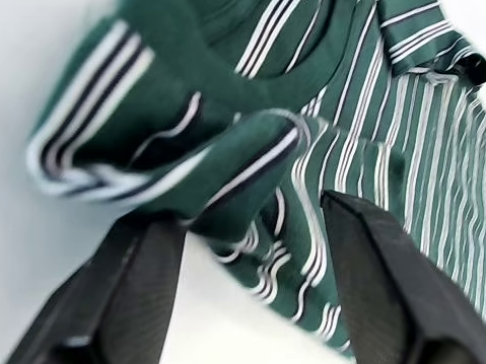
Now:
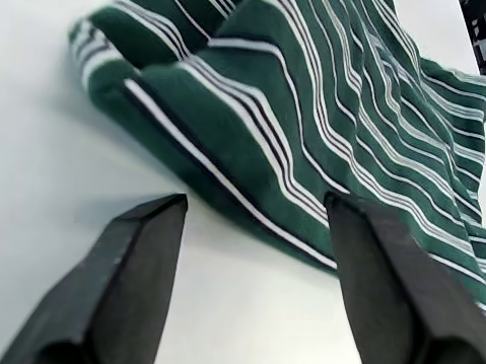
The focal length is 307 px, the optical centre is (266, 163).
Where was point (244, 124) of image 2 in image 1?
moved
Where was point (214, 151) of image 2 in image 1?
moved
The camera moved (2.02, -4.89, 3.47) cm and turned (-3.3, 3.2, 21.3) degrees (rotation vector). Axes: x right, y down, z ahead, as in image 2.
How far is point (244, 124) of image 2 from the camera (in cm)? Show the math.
In image 1: it moved, so can't triangulate
Depth: about 10.6 cm
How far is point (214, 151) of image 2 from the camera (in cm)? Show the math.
In image 1: it moved, so can't triangulate
Depth: about 10.3 cm
